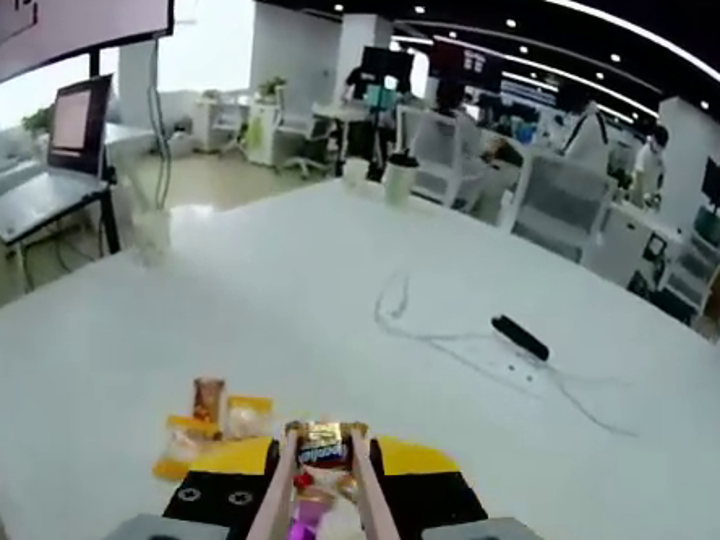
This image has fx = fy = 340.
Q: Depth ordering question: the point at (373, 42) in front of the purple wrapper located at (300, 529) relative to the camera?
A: No
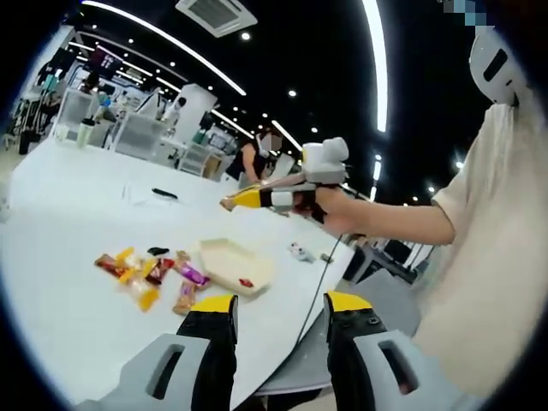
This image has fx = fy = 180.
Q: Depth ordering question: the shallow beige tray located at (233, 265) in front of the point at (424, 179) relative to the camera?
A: Yes
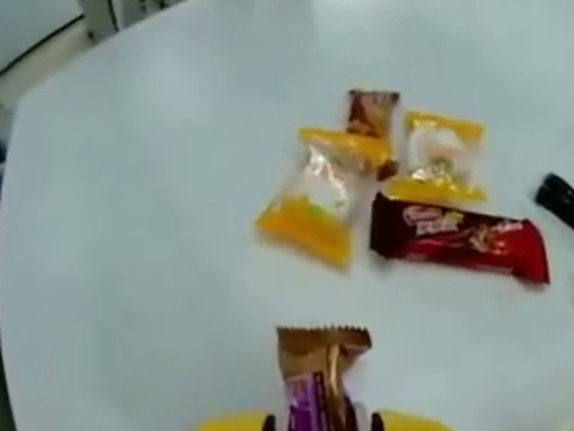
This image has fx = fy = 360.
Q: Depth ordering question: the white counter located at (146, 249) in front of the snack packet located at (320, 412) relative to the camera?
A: No
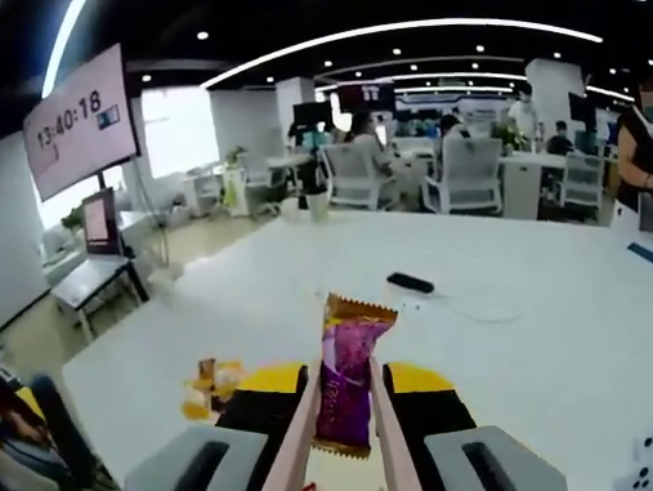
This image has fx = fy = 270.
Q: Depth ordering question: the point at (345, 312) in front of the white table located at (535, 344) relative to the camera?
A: Yes
